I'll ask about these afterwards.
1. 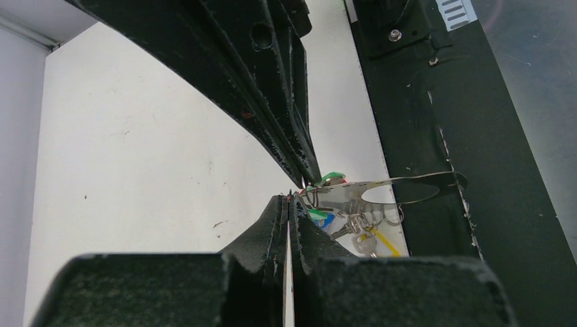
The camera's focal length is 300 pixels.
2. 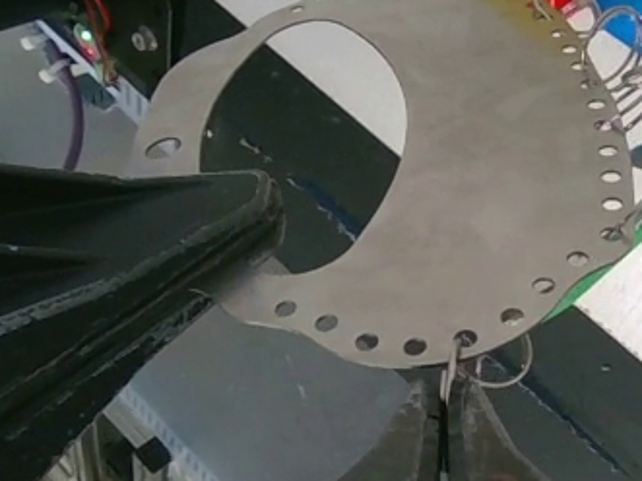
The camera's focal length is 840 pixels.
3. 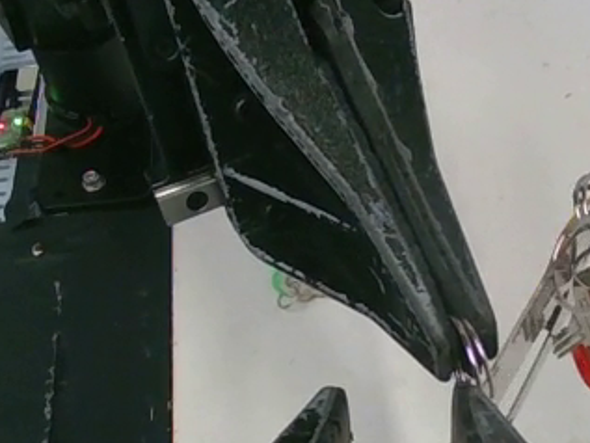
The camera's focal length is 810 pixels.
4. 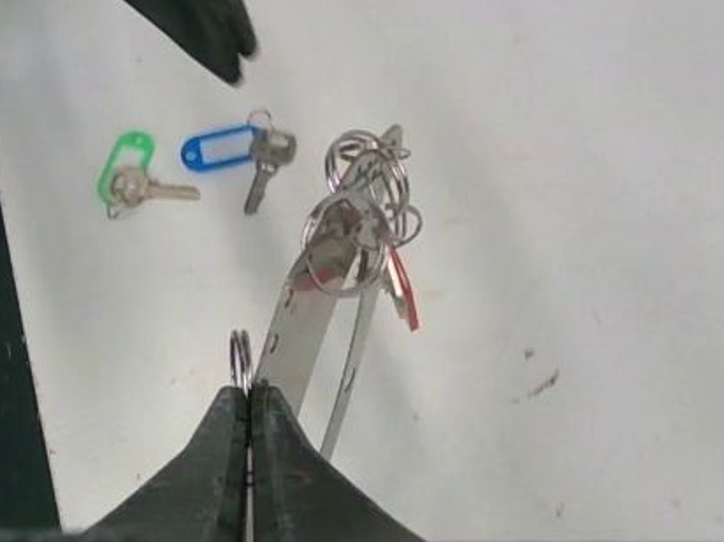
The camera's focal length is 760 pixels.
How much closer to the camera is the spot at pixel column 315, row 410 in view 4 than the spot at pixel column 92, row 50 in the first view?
248 millimeters.
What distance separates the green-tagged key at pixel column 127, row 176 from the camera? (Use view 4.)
415 millimeters.
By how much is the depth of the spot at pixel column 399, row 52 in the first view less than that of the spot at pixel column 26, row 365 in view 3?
111 millimeters.
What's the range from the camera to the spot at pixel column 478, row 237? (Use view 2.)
170 millimeters.
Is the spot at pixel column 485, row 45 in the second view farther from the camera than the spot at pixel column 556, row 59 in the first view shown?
No.
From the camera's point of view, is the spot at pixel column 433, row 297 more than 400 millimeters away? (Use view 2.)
No.
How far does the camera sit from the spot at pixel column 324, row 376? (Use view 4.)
361 millimeters.
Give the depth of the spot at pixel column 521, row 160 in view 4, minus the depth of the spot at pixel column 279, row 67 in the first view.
291 millimeters.
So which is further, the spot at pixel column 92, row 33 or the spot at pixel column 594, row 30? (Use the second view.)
The spot at pixel column 92, row 33.
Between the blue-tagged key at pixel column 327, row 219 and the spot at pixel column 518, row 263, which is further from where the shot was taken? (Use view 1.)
The blue-tagged key at pixel column 327, row 219.
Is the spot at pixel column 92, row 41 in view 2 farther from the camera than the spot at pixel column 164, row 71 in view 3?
Yes.
